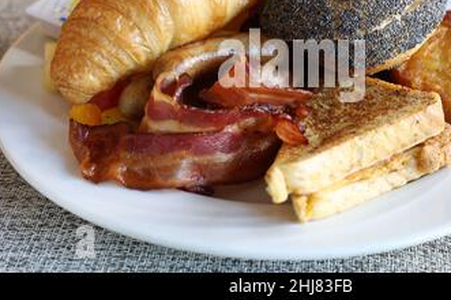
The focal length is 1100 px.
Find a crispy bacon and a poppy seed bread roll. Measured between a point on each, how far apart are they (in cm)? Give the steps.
Crispy bacon: at (192, 135), depth: about 48.6 cm
Poppy seed bread roll: at (356, 3), depth: about 52.3 cm
Gap in the image plane: about 9.6 cm
Depth gap = 52.3 - 48.6 = 3.7 cm
Distance = sqrt(gap in the image plane^2 + depth gap^2) = sqrt(9.6^2 + 3.7^2) = 10.3 cm
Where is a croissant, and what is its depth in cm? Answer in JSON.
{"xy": [157, 4], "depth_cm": 52.0}
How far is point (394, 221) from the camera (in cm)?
46.3
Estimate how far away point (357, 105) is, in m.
0.51
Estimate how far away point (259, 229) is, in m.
0.46
